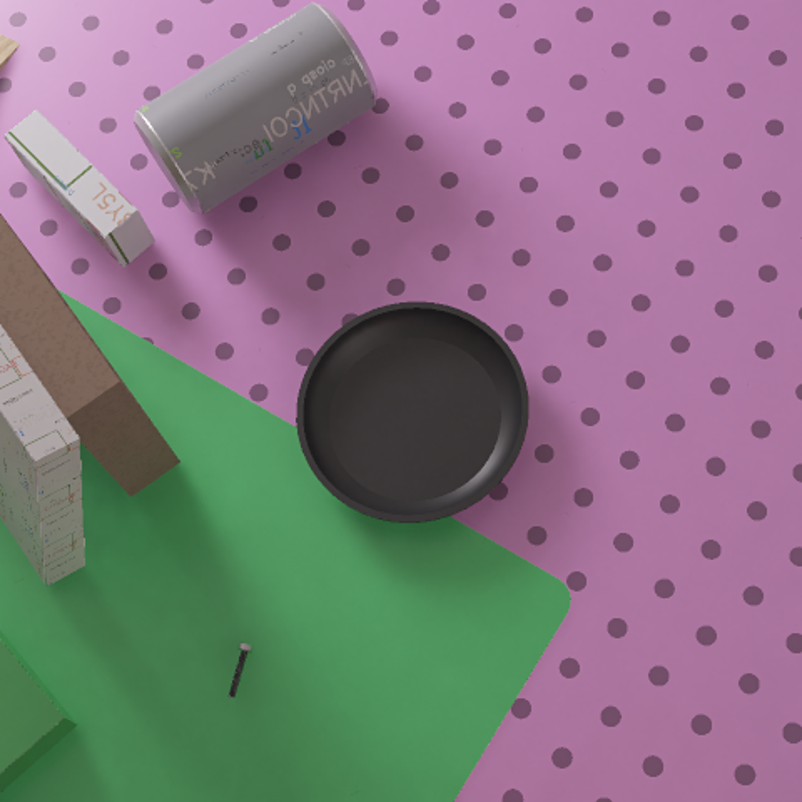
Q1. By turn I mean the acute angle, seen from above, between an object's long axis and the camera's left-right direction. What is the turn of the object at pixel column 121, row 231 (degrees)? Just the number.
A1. 47

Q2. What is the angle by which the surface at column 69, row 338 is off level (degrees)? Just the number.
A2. 0

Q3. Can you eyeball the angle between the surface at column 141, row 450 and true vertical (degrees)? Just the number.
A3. 0

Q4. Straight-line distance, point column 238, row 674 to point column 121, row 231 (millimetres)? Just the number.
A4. 248

